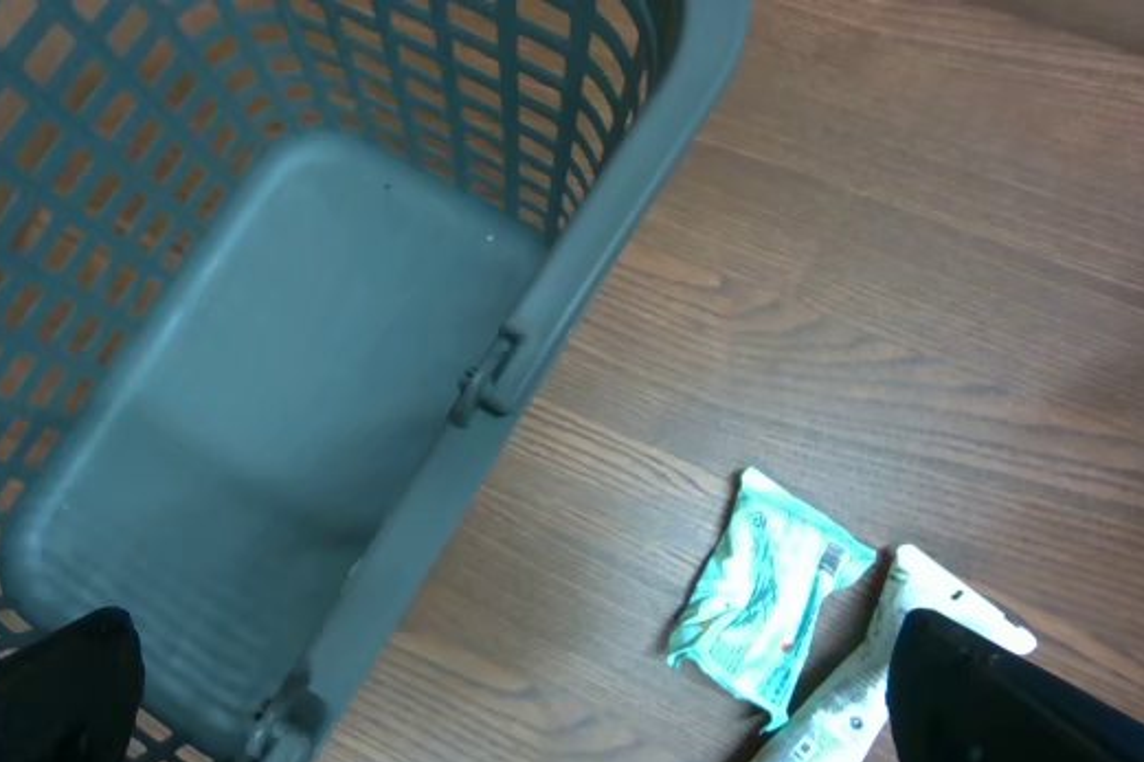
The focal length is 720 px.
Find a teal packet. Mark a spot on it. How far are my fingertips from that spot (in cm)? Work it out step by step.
Where the fingertips would meet: at (494, 650), depth ≈ 9.5 cm
Teal packet: at (789, 556), depth ≈ 40.3 cm
Ahead = object depth - fingertip depth = 40.3 - 9.5 = 30.8 cm
Right of the fingertips ≈ 16.4 cm
Down from the fingertips ≈ 5.6 cm
Total distance = √(ahead² + right² + down²) = √(30.8² + 16.4² + 5.6²) = 35.3 cm
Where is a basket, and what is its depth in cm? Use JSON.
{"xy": [214, 233], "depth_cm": 46.8}
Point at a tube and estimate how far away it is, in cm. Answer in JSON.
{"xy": [813, 754], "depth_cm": 37.1}
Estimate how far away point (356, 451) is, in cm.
44.8
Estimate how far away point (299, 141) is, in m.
0.476
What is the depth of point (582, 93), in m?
0.293
